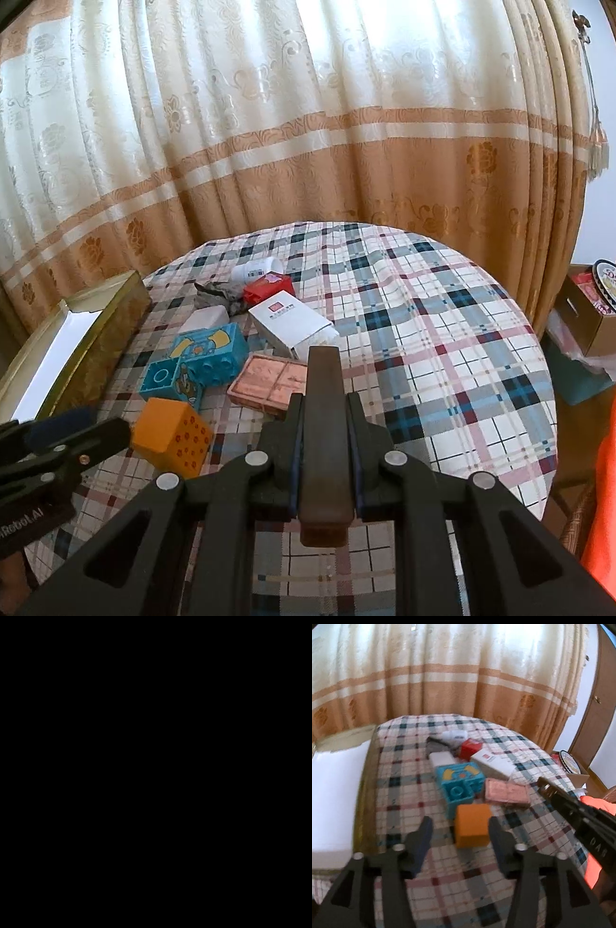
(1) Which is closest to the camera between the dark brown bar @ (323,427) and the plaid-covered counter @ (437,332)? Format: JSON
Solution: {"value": "dark brown bar"}
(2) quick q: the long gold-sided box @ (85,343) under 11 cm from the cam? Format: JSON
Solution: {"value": false}
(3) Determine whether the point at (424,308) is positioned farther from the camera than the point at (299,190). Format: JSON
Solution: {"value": false}
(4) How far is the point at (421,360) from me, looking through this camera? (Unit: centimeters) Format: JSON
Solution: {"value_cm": 19.4}
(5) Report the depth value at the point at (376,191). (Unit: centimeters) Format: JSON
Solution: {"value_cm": 50.0}
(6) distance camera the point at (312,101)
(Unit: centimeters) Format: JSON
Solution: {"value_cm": 38.2}
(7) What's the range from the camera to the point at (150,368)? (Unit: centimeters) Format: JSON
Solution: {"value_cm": 19.8}
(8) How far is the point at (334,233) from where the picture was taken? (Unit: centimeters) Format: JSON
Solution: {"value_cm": 41.0}
